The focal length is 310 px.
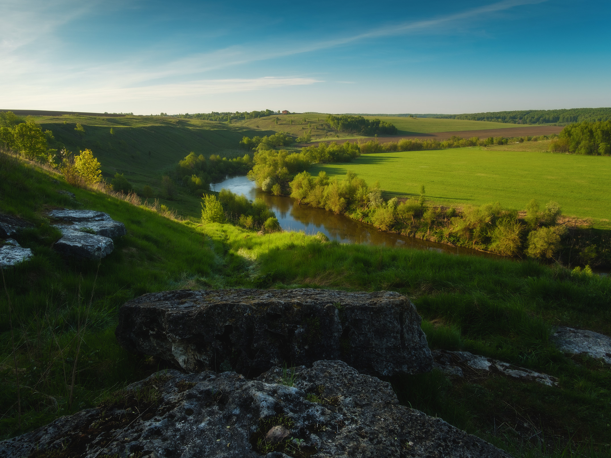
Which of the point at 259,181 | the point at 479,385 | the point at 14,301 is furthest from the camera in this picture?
the point at 259,181

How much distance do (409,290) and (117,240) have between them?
23.6 ft

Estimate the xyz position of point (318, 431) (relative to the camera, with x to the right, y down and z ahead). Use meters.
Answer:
(0.07, 1.17, 1.80)

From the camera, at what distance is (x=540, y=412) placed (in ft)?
10.5

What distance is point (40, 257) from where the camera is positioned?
5258mm

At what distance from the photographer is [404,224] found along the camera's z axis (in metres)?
42.0

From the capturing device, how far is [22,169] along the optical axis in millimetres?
9188

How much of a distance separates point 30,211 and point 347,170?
7024 centimetres

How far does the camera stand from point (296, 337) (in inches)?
123

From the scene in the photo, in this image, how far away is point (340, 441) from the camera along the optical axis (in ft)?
5.69

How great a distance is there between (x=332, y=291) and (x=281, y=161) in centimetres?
6862

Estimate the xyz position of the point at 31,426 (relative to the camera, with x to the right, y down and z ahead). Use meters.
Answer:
(-1.92, 1.39, 2.07)

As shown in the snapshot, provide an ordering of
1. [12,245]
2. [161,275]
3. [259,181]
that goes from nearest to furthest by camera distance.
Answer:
[12,245]
[161,275]
[259,181]

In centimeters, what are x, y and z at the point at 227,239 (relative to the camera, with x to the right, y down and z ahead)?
(-362, 47, 1416)

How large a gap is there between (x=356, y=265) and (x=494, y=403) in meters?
4.71

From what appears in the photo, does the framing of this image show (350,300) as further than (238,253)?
No

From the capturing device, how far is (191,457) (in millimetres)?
1599

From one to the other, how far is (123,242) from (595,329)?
9.72 metres

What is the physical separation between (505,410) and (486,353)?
3.90ft

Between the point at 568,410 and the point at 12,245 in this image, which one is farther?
the point at 12,245

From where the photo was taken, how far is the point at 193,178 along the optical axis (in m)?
59.6

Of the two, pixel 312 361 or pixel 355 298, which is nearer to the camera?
pixel 312 361

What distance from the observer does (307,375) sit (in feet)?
7.93
